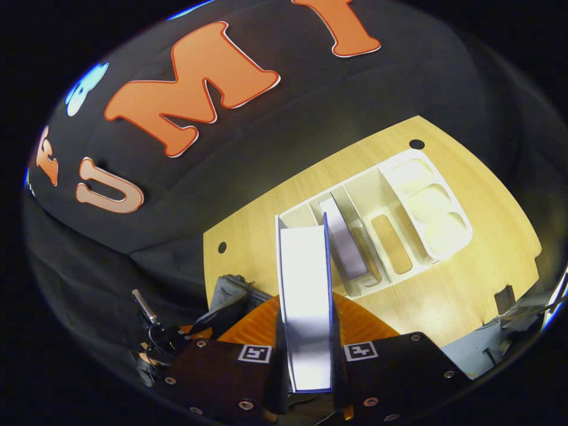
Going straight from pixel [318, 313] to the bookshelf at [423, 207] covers 30 cm.
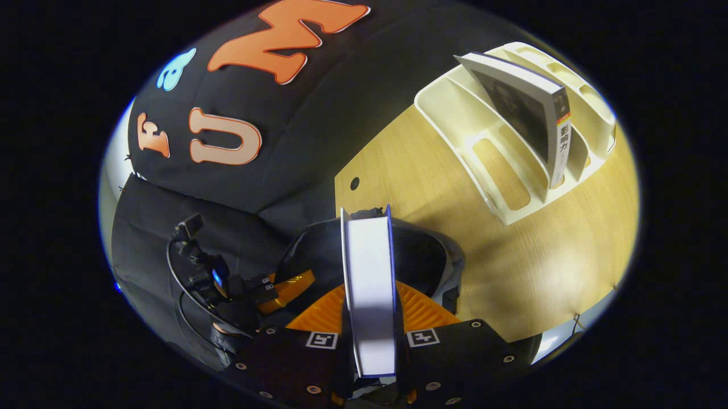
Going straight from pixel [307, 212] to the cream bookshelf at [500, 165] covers 99 cm.
